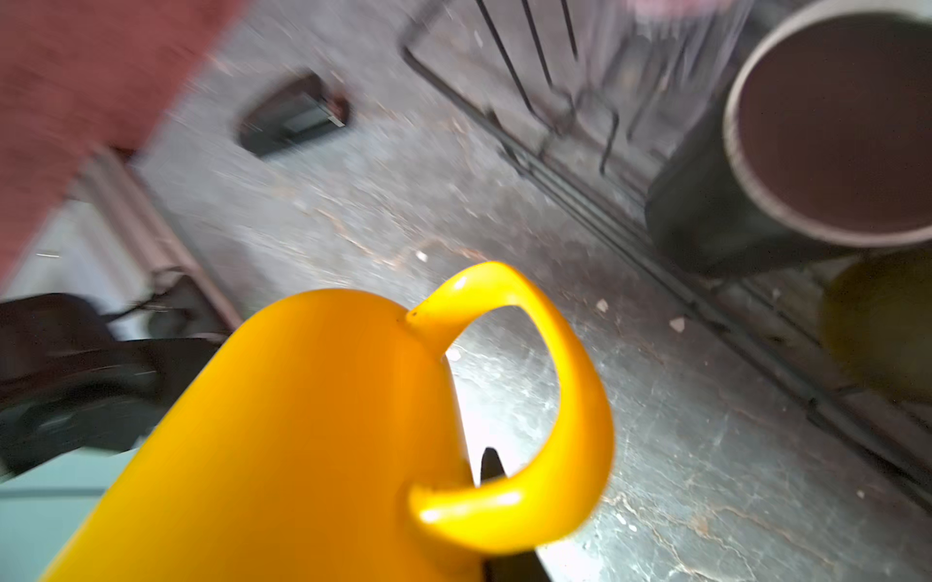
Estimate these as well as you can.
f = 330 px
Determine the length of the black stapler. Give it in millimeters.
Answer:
96 mm
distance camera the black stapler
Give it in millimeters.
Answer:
280 mm
